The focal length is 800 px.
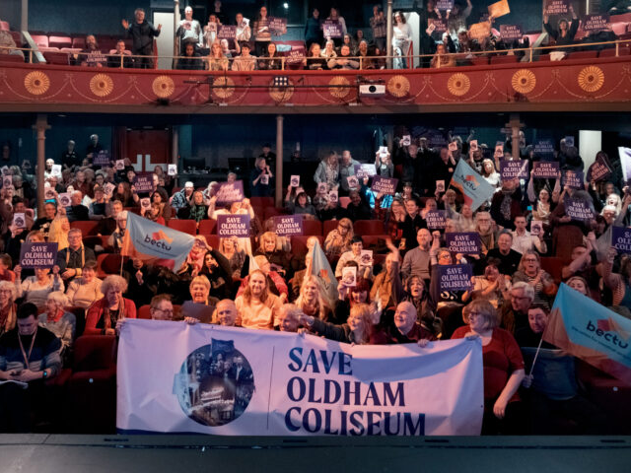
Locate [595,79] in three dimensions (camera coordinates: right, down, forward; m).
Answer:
(5.67, -3.18, 16.20)

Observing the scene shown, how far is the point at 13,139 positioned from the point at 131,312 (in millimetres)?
16939

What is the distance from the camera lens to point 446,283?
28.8 feet

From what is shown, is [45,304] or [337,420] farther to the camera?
[45,304]

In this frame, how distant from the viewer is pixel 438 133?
21610 millimetres

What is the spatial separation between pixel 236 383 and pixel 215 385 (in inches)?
6.2

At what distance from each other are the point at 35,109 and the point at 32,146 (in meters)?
6.31

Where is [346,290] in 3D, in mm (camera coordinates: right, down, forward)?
(338, 585, 8685)

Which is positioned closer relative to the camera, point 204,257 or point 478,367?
point 478,367

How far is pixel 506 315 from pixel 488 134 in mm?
17353

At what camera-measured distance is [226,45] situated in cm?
1849

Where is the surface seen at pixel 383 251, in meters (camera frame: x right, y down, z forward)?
(1.02, 0.23, 12.05)

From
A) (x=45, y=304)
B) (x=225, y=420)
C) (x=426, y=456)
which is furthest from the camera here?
(x=45, y=304)

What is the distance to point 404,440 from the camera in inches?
191

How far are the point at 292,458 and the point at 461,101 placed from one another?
45.2ft

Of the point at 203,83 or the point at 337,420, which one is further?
the point at 203,83

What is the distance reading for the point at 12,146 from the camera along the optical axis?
22588 mm

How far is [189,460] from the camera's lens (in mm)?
4541

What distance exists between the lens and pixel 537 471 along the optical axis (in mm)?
4423

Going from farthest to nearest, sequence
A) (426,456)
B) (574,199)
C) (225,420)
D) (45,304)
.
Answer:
(574,199) → (45,304) → (225,420) → (426,456)

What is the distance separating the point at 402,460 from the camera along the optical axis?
4570 millimetres

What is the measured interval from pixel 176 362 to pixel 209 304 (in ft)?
7.09

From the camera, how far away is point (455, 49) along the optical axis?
1941 centimetres
